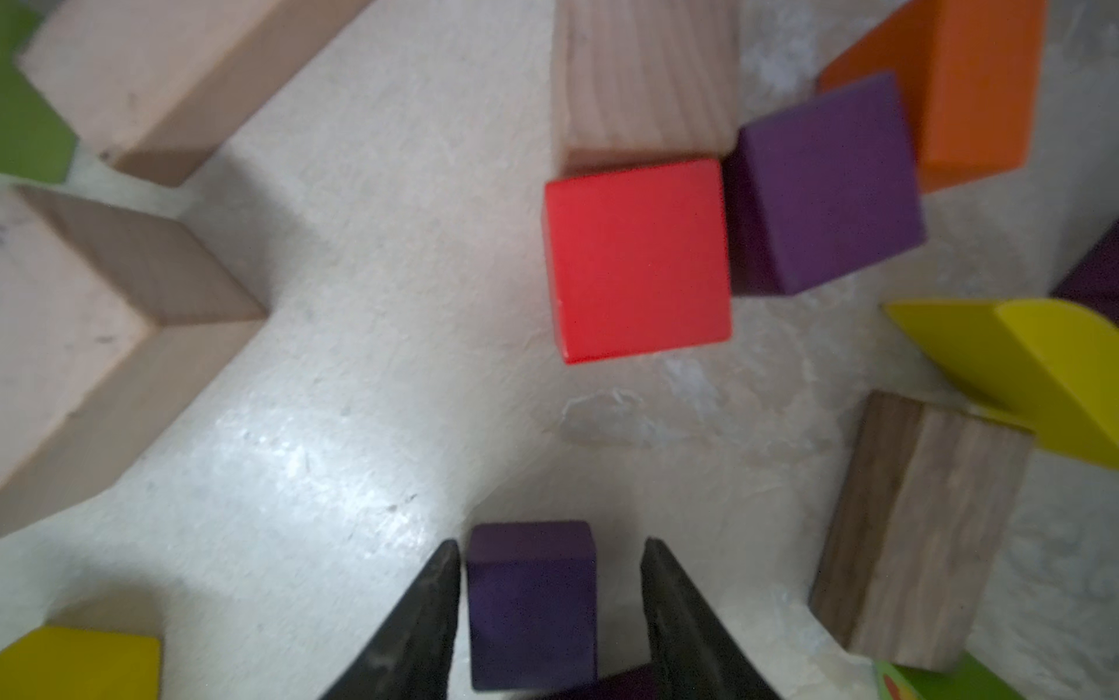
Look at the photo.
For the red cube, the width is 3.1 cm.
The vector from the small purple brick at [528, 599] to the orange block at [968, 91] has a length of 12.4 cm.
